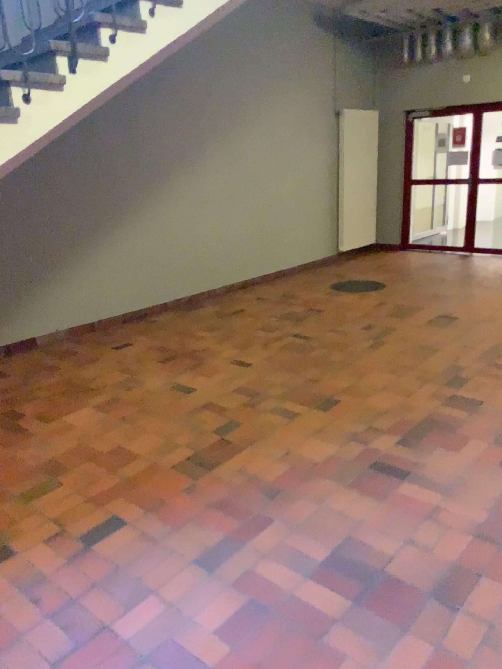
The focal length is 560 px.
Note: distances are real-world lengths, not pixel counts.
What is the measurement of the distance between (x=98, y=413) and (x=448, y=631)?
7.83 ft

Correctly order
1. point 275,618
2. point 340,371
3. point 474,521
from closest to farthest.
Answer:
point 275,618, point 474,521, point 340,371

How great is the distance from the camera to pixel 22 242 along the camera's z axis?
483cm

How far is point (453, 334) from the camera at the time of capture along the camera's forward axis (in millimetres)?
4769

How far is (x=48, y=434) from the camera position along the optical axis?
3.30m

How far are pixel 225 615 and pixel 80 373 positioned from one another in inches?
105

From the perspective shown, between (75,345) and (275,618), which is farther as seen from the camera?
(75,345)

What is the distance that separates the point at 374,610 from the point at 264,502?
756 mm

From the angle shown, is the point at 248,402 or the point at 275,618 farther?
the point at 248,402

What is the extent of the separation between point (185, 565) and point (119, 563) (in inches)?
10.3

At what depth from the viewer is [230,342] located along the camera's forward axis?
4.81 metres

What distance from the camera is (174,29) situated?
3.57 m

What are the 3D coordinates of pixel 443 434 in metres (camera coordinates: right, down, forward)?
(1.06, 0.55, 3.09)

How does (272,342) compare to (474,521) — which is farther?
(272,342)

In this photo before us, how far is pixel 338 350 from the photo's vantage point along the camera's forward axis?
4.51m

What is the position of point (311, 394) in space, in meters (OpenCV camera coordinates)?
(0.40, 0.40, 3.68)

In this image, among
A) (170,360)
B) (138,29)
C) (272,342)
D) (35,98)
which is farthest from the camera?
(272,342)

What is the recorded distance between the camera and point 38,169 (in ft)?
15.6

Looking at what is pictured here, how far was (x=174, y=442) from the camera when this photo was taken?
314 cm

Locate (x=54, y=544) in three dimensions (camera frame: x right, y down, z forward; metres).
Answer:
(-0.82, 0.88, 2.34)

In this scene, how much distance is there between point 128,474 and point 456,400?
6.72 feet

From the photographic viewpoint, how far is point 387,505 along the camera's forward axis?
2509mm

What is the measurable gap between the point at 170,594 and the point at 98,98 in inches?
104
